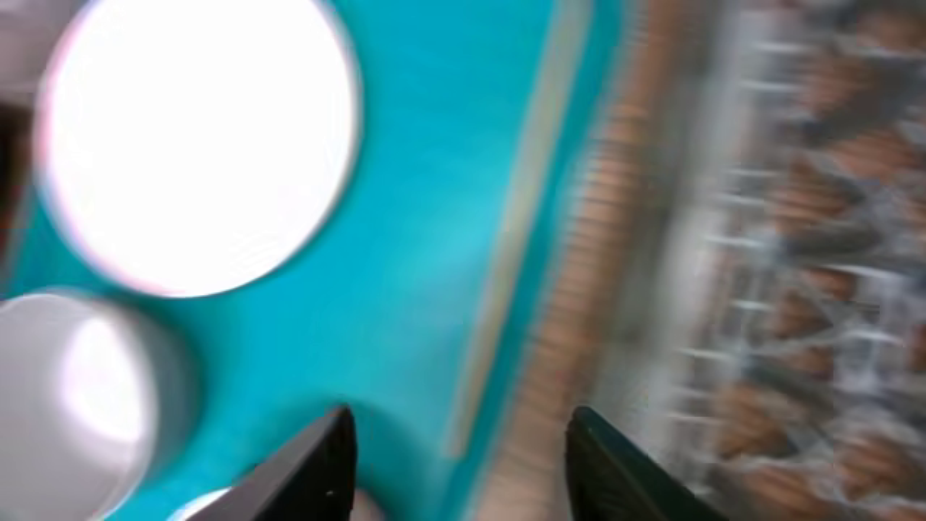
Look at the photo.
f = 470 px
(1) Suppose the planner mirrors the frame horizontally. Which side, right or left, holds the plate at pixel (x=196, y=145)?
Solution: Right.
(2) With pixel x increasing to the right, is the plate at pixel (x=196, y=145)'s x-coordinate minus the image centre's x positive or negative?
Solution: Negative.
